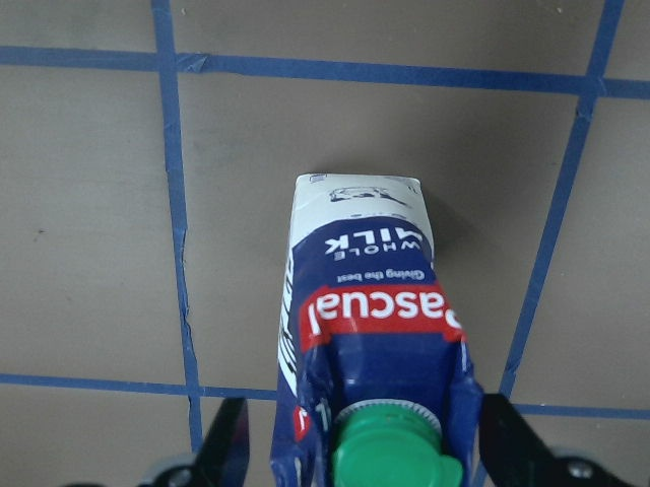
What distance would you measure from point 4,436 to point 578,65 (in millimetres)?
504

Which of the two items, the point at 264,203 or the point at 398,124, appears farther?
the point at 264,203

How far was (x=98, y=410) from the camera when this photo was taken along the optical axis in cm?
37.7

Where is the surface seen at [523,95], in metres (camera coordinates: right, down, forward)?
(0.110, -0.083, 0.265)

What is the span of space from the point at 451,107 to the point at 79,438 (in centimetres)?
38.7

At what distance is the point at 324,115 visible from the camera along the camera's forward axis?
273mm

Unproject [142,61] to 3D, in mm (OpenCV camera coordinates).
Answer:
(-103, -102, 263)

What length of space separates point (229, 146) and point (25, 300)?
0.627 feet

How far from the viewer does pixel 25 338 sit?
1.144 feet

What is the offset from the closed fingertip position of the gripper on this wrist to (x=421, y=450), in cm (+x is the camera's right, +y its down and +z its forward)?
(1.3, -0.3, -3.6)

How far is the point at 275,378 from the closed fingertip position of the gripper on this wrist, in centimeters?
21.1

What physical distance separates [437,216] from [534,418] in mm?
194

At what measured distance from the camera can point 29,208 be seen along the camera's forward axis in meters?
0.303

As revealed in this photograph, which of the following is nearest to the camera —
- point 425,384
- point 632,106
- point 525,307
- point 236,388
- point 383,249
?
point 425,384

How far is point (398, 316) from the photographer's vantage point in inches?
5.34

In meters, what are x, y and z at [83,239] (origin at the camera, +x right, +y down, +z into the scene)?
(-0.161, -0.002, 0.312)

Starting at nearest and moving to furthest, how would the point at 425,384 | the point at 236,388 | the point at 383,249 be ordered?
the point at 425,384, the point at 383,249, the point at 236,388

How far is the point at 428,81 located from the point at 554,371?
233 mm

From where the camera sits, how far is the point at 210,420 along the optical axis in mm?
380

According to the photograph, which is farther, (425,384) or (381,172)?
(381,172)

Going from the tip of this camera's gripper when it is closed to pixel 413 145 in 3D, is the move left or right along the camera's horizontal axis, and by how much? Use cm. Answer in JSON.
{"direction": "right", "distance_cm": 3.9}

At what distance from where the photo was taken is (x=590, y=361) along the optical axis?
0.344 m

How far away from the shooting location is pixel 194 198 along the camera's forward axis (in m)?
0.297

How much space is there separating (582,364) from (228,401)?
30.3cm

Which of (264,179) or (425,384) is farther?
(264,179)

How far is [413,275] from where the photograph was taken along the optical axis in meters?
0.144

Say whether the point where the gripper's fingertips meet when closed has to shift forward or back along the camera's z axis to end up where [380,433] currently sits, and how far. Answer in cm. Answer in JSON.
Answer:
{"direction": "back", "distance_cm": 3.6}
